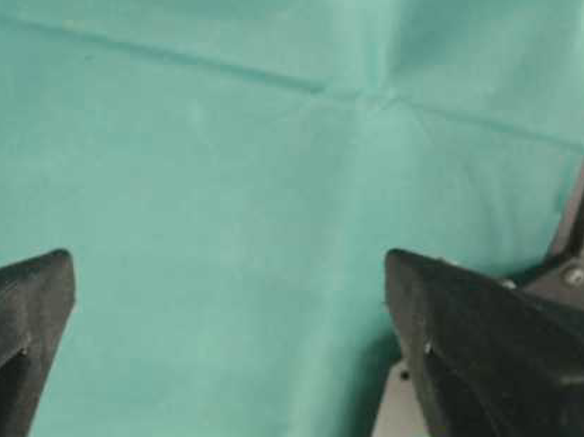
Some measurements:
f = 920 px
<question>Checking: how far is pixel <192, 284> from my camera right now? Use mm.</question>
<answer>The depth is 387 mm.</answer>
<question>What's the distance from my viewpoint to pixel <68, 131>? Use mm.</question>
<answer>362 mm.</answer>
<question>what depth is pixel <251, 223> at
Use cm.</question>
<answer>Close to 38.0 cm.</answer>
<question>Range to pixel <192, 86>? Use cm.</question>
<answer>Depth: 36.0 cm.</answer>
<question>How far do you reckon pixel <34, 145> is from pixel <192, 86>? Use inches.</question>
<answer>I'd say 2.7 in.</answer>
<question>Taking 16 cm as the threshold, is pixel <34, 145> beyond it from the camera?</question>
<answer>yes</answer>
